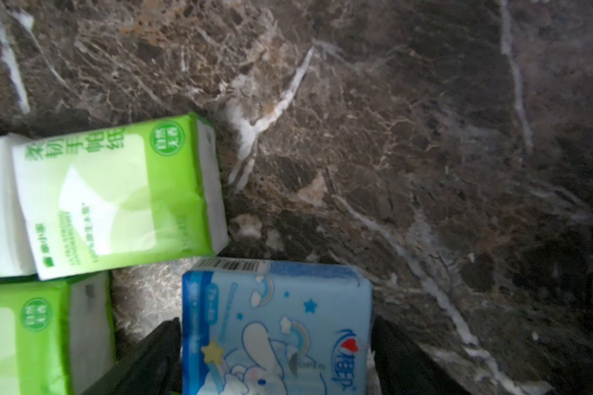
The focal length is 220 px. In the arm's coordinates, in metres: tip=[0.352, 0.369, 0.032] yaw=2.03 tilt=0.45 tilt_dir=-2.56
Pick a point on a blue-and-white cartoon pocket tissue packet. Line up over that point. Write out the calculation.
Blue-and-white cartoon pocket tissue packet: at (277, 320)
Where the gripper would land: (275, 328)
Error right in the image ≈ 0.001 m
Error up in the image ≈ 0.012 m
Image right, in the arm's axes = (cos(yaw), sin(yaw)) = (cos(2.03), sin(2.03)) = (-0.443, 0.896)
Image up, in the arm's axes = (-sin(yaw), cos(yaw)) = (-0.896, -0.443)
Move = error right × image right + error up × image up = 0.001 × (-0.443, 0.896) + 0.012 × (-0.896, -0.443) = (-0.011, -0.004) m
Goal = tip + move = (0.352, 0.369) + (-0.011, -0.004) = (0.341, 0.365) m
Length of the move = √((-0.011)² + (-0.004)²) = 0.012 m
Lined up before moving (within 0.02 m)? 0.012 < 0.02, so yes
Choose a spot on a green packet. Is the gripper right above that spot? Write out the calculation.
Green packet: at (119, 191)
Where the gripper would land: (275, 328)
Error right in the image ≈ -0.056 m
Error up in the image ≈ 0.053 m
Image right, in the arm's axes = (cos(yaw), sin(yaw)) = (cos(2.03), sin(2.03)) = (-0.443, 0.896)
Image up, in the arm's axes = (-sin(yaw), cos(yaw)) = (-0.896, -0.443)
Move = error right × image right + error up × image up = -0.056 × (-0.443, 0.896) + 0.053 × (-0.896, -0.443) = (-0.023, -0.074) m
Goal = tip + move = (0.352, 0.369) + (-0.023, -0.074) = (0.329, 0.295) m
Length of the move = √((-0.023)² + (-0.074)²) = 0.077 m
Lined up (within 0.02 m)? 0.077 ≥ 0.02, so no
